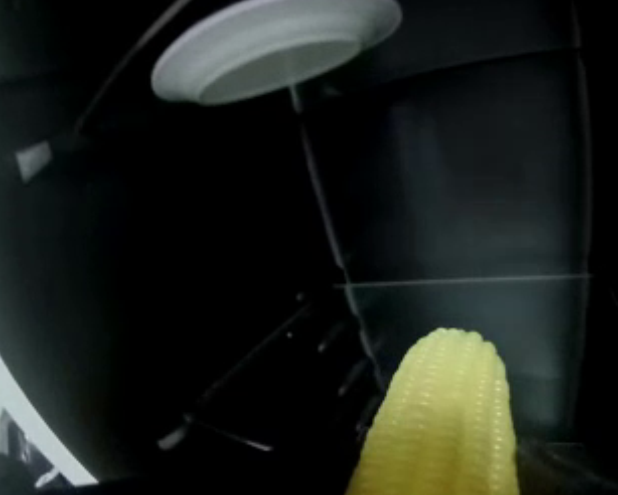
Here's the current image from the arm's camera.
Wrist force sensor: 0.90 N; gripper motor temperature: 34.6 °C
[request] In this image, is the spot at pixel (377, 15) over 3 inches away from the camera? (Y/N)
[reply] Y.
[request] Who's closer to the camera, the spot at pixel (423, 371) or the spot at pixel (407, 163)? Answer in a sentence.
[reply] Of the spot at pixel (423, 371) and the spot at pixel (407, 163), the camera is closer to the spot at pixel (423, 371).
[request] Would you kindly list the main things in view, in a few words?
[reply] An ear of corn, a white dish
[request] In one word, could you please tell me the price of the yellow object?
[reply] Unknown
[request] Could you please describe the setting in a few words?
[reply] A dark, mostly black area
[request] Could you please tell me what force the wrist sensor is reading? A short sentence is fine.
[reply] The wrist force sensor reads 0.90 N.
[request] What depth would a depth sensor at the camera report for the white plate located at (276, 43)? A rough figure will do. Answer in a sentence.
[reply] From where the picture was taken, the white plate located at (276, 43) is about 7 inches away.
